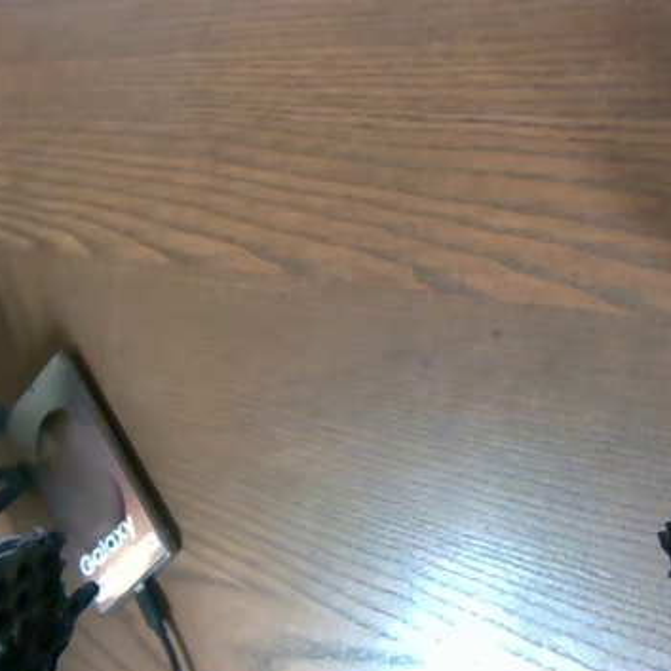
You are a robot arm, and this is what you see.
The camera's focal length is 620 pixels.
> Is the phone to the gripper's left or to its right? Tell me briefly.
It's left for the phone.
> Camera distance of the phone? (Unit: cm) Tell me briefly.
Somewhere near 39.5 cm.
